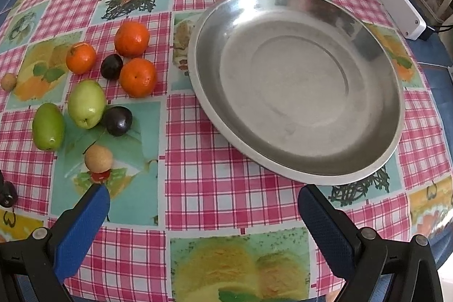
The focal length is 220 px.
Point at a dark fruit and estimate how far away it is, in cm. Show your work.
Location: (111, 66)
Edge pixels: (106, 79), (116, 53)
Size in pixels = sqrt((116 - 106)^2 + (79 - 53)^2) = 28 px
Actual size ≈ 2.8 cm
Depth = focal length * actual size / size in pixels = 220 * 2.8 / 28 = 22.0 cm
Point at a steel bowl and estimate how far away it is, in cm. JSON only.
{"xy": [291, 78], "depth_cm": 21.3}
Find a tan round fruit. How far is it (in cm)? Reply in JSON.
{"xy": [97, 157], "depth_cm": 17.0}
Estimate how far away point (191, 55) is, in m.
0.189
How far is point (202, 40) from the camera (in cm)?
20.2
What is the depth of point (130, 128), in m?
0.200
